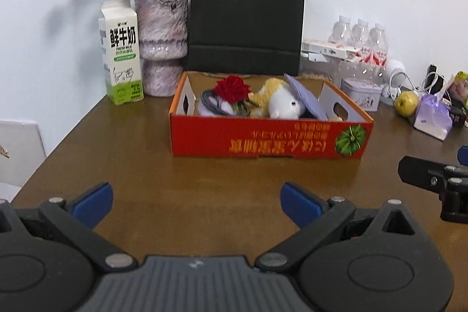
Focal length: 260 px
The milk carton seen at (120, 54) measures 0.082 m across.
From the camera's viewpoint, the closer of the purple notebook seen at (307, 96) and the brown table seen at (185, 184) is the brown table.
Weighing the red cardboard box seen at (269, 140) against the black paper bag seen at (247, 18) for camera distance, the nearer is the red cardboard box.
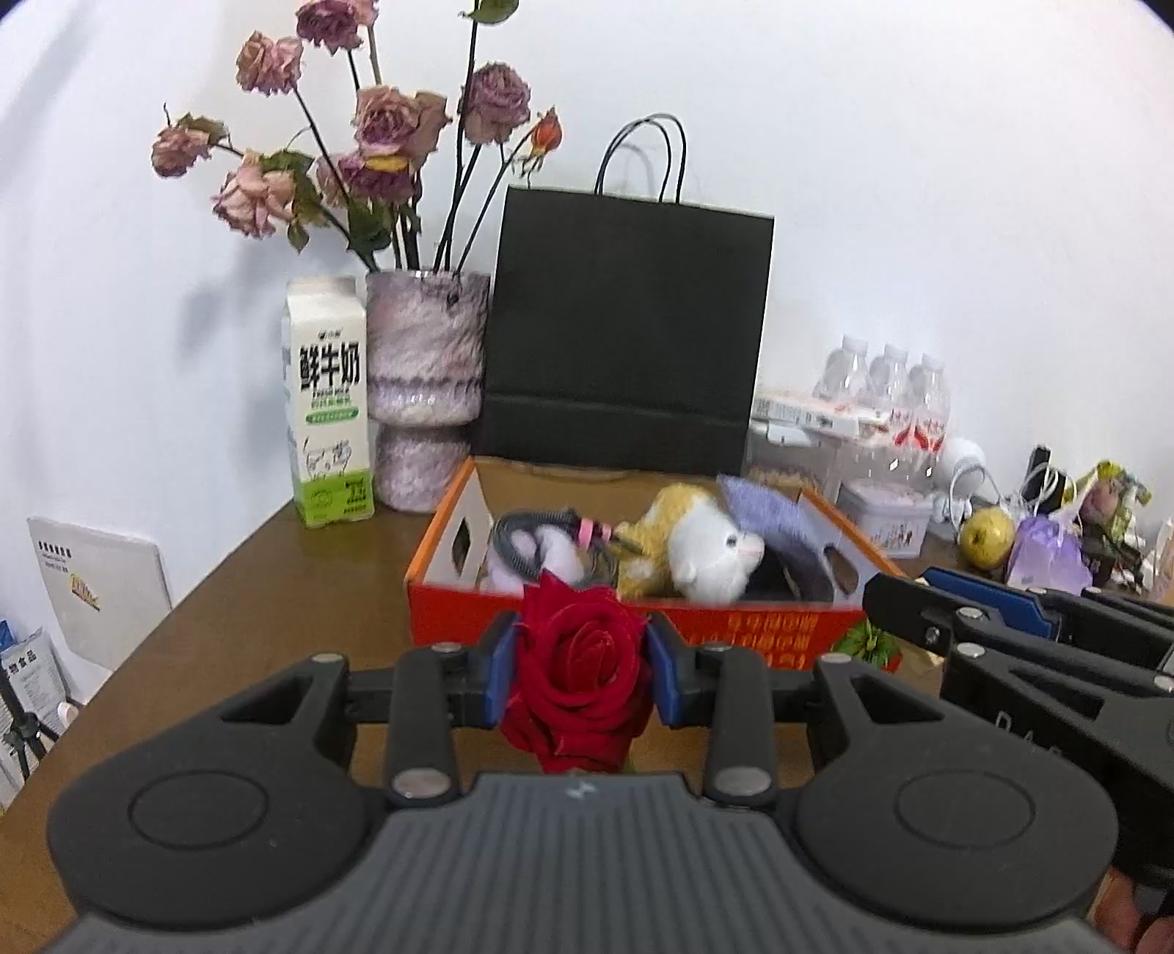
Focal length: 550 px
The black paper bag seen at (630, 323) measures 0.253 m across.
From the camera's viewpoint, the closer of the plush cat seen at (704, 551) and the milk carton seen at (326, 404) is the plush cat.
Weighing the red rose seen at (579, 660) against the vase seen at (425, 382) for camera distance, the nearer is the red rose.
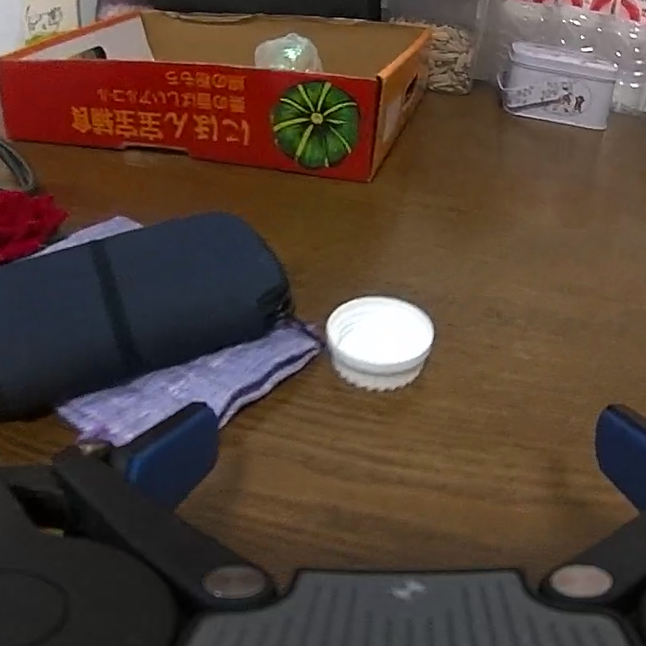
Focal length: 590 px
The white bottle cap seen at (381, 332) measures 0.041 m across.
